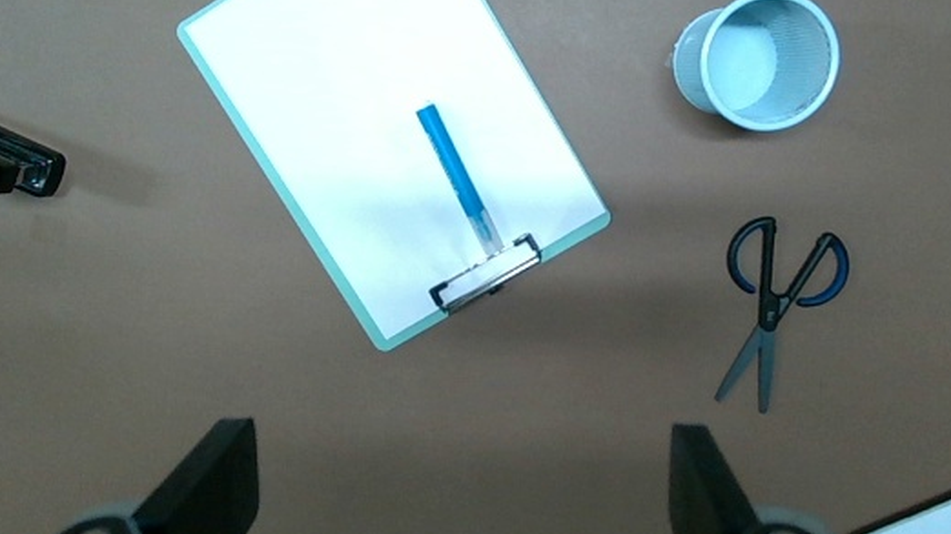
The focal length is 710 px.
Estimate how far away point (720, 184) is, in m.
0.563
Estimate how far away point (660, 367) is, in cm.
58.3
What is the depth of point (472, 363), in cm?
58.7
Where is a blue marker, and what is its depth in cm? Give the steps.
Pixel: (429, 117)
Edge pixels: (425, 108), (496, 254)
Size in the image = √((496 - 425)² + (254 - 108)²) = 162 px
True size ≈ 12.9 cm
Distance = focal length × true size / size in the image = 710 × 12.9 / 162 = 56.5 cm
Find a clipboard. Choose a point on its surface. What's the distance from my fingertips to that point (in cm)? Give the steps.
Where the fingertips would meet: at (470, 442), depth ≈ 16.4 cm
Clipboard: at (368, 26), depth ≈ 55.1 cm
Forward = object depth - fingertip depth = 55.1 - 16.4 = 38.7 cm
Right of the fingertips ≈ -10.5 cm
Down from the fingertips ≈ -18.4 cm
Total distance = √(forward² + right² + down²) = √(38.7² + (-10.5)² + (-18.4)²) = 44.1 cm
